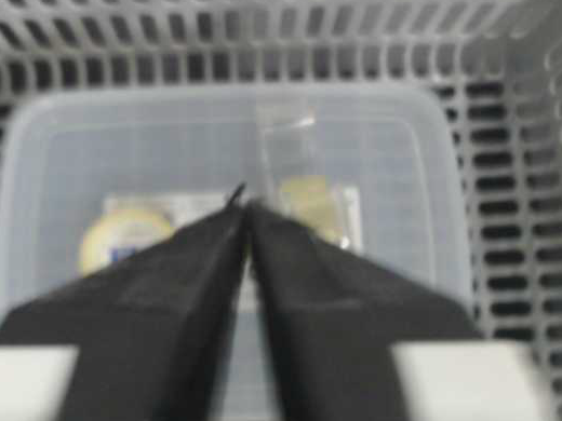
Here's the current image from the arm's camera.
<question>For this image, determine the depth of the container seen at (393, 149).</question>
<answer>31.9 centimetres</answer>
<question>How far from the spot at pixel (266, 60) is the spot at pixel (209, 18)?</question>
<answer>4.9 centimetres</answer>
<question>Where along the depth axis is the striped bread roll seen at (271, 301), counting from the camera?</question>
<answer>Not found</answer>
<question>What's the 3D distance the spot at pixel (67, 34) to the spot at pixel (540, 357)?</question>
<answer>31.8 centimetres</answer>
